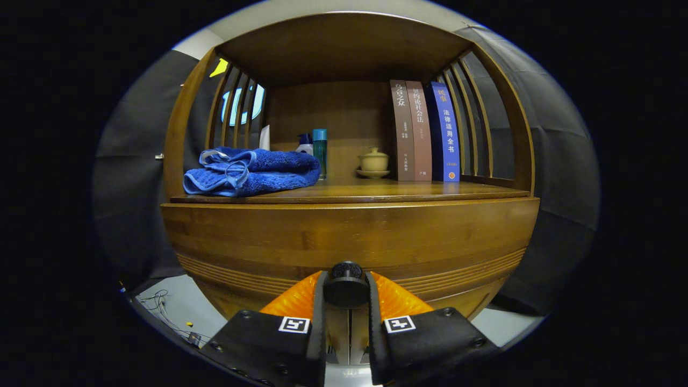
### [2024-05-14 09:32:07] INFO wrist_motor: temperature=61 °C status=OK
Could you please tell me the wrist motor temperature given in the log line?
61 °C

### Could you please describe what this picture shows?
A fisheye view shows a robot gripper with orange fingers in front of a wooden cabinet whose open shelf holds a blue towel, a bottle, a small lidded bowl and some thick books.

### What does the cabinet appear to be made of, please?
It appears to be made of wood.

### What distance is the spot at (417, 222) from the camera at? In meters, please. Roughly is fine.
Roughly 0.15 m.

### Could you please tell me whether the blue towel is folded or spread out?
It is folded.

